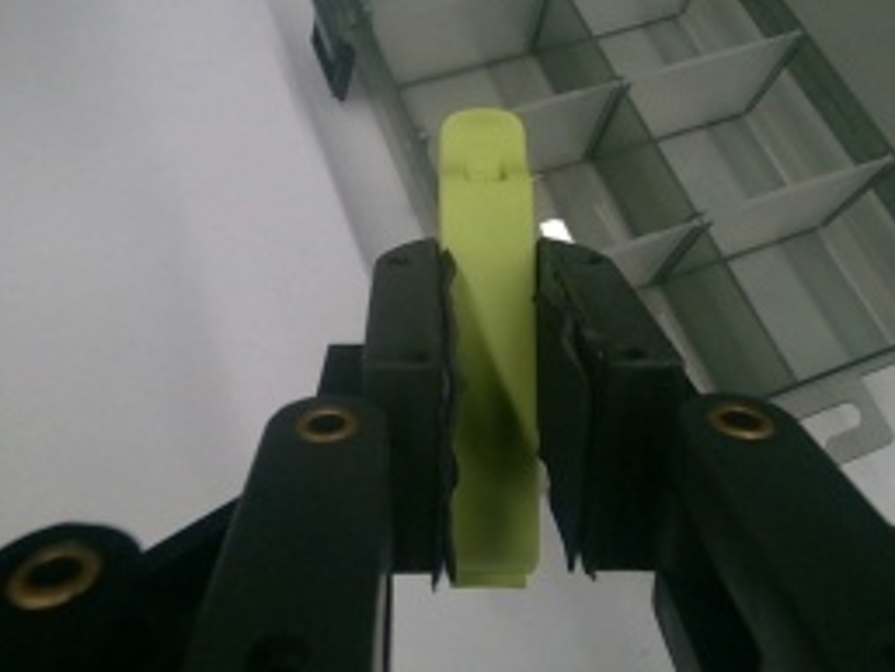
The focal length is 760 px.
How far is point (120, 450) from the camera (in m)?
0.207
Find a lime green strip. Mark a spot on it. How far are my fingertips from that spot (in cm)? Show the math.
Where the fingertips would meet: at (479, 312), depth ≈ 11.2 cm
Lime green strip: at (485, 161), depth ≈ 9.6 cm
Forward = object depth − fingertip depth = 9.6 − 11.2 = -1.6 cm
Right of the fingertips ≈ -0.1 cm
Down from the fingertips ≈ -2.0 cm
Total distance = √(forward² + right² + down²) = √((-1.6)² + (-0.1)² + (-2.0)²) = 2.6 cm
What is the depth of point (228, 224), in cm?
23.9
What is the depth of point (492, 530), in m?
0.086
